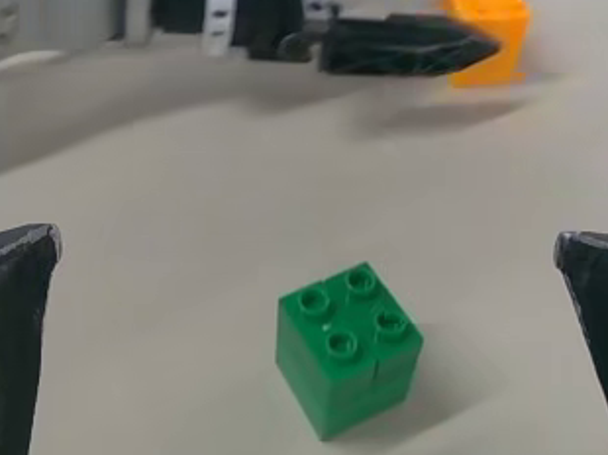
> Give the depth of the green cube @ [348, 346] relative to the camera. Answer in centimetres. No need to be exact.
22 cm
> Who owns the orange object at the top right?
The photo can't tell.
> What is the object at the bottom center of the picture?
It is a green toy building block.
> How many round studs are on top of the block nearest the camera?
Four studs.
